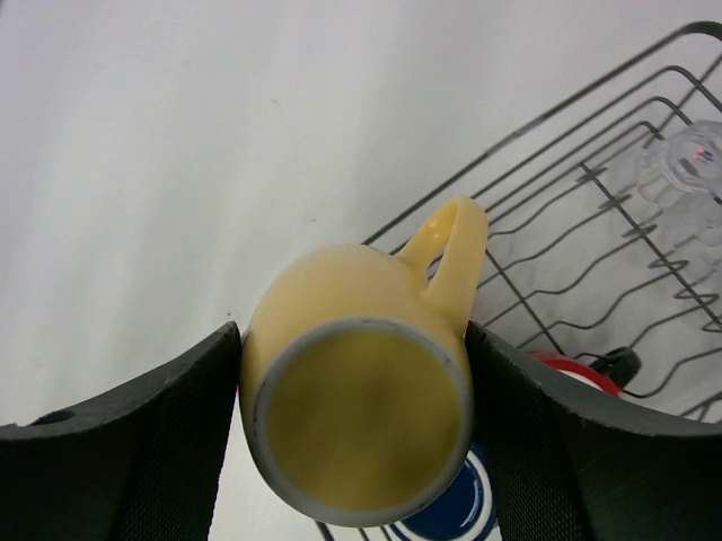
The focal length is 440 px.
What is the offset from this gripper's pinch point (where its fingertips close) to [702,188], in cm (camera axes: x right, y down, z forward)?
(23.3, -7.7, 14.5)

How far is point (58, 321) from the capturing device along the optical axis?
0.505 m

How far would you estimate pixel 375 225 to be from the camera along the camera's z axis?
0.432m

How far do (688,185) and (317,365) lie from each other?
0.311 meters

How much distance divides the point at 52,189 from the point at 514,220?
0.537 meters

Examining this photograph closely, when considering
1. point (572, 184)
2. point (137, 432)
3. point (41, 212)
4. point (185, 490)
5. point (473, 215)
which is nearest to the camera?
point (137, 432)

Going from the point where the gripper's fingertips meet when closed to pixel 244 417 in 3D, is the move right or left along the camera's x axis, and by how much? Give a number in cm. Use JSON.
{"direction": "left", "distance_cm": 2.8}

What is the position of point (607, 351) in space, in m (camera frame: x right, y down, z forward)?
(0.209, 0.067, 0.369)

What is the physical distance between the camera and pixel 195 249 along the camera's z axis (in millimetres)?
475

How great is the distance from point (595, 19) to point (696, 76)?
10.3 centimetres

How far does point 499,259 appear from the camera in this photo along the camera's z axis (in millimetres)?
400

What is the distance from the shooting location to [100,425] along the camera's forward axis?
70mm

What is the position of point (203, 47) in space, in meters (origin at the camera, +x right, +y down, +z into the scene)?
(-0.182, -0.263, 0.513)

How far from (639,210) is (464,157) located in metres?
0.158

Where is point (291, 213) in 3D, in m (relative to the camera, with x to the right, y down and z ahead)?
(-0.069, -0.060, 0.455)

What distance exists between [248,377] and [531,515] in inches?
2.90

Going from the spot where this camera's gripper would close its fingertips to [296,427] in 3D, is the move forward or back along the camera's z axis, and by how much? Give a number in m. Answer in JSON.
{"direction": "back", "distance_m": 0.036}

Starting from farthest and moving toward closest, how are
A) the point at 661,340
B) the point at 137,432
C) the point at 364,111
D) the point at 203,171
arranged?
the point at 203,171
the point at 364,111
the point at 661,340
the point at 137,432

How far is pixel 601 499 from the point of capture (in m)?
0.064

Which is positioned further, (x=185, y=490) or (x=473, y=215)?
(x=473, y=215)

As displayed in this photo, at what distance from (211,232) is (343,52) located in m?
0.240

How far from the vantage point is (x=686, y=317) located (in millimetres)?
355

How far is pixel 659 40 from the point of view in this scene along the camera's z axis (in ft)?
1.302

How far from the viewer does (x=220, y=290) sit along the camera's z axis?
18.16 inches

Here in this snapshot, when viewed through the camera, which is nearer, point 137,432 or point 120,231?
point 137,432

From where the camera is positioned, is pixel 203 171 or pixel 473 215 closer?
pixel 473 215

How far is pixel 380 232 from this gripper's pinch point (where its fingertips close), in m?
0.287
